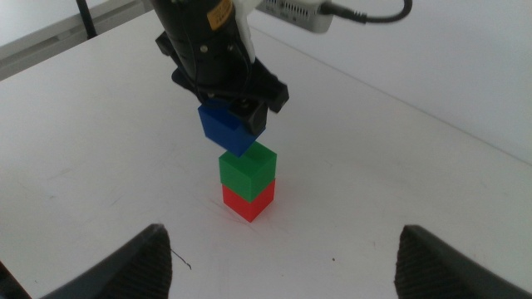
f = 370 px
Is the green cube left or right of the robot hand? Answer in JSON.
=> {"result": "left"}
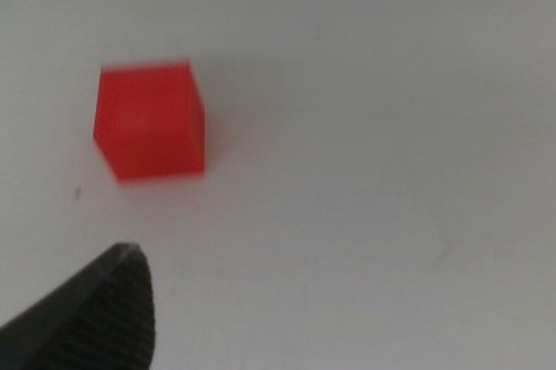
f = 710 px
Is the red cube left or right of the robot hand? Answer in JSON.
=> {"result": "left"}
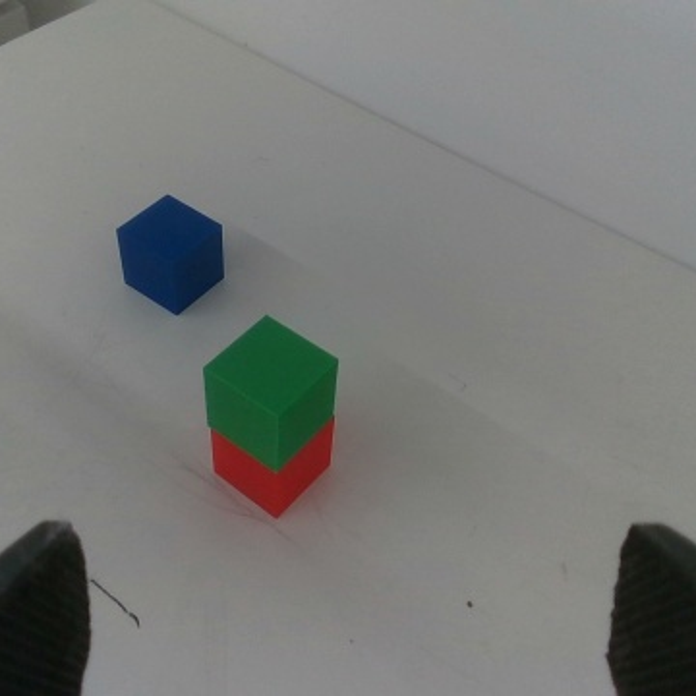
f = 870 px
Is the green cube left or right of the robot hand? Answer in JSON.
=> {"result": "left"}
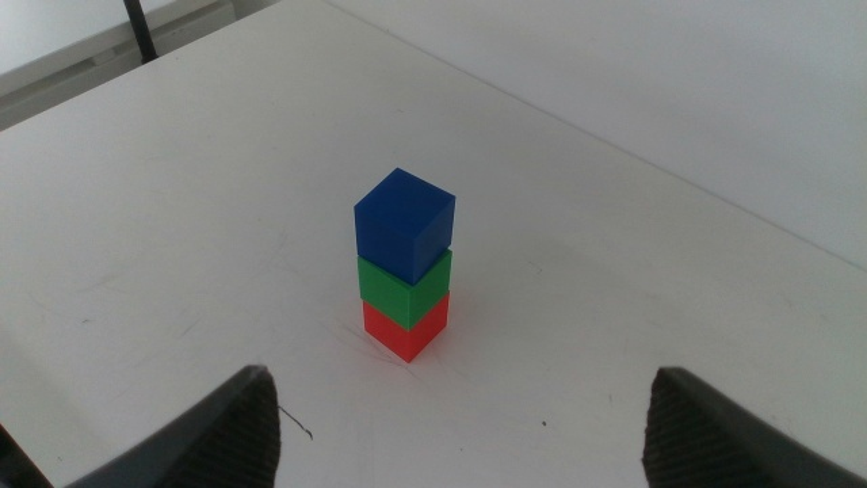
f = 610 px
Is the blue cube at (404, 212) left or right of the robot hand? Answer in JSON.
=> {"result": "left"}
